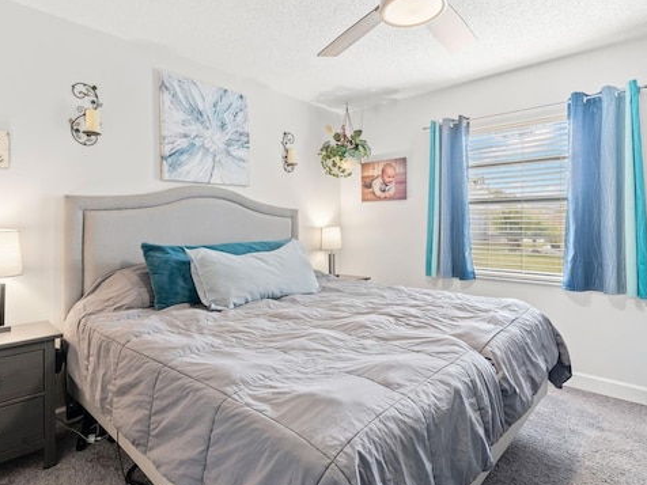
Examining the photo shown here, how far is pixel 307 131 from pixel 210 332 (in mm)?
2803

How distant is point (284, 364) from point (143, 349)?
0.60m

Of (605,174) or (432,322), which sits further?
(605,174)

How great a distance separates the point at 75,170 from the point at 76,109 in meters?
0.39

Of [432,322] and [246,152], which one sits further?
[246,152]

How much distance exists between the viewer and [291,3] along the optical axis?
2.16 meters

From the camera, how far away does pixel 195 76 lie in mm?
2934

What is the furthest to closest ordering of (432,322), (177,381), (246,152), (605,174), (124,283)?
(246,152) → (605,174) → (124,283) → (432,322) → (177,381)

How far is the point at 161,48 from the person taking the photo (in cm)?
266

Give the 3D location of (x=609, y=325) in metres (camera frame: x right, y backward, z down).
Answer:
(2.06, -2.98, 0.59)

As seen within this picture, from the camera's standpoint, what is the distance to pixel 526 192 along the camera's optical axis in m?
3.35

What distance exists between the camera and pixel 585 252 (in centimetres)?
296

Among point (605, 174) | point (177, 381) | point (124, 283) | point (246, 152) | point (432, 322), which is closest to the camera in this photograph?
point (177, 381)

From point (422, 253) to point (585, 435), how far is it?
6.15 feet

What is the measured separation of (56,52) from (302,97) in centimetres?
215

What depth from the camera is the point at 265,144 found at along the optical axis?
11.7 ft

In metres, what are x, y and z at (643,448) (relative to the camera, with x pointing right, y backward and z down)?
(1.71, -2.25, 1.11)

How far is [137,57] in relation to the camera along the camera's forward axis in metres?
2.60

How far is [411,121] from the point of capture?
391 cm

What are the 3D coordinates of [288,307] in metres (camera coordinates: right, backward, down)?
(-0.20, -2.20, 0.37)

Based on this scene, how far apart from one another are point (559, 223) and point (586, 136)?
68cm

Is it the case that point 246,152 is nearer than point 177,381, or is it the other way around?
point 177,381

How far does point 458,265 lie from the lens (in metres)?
3.57
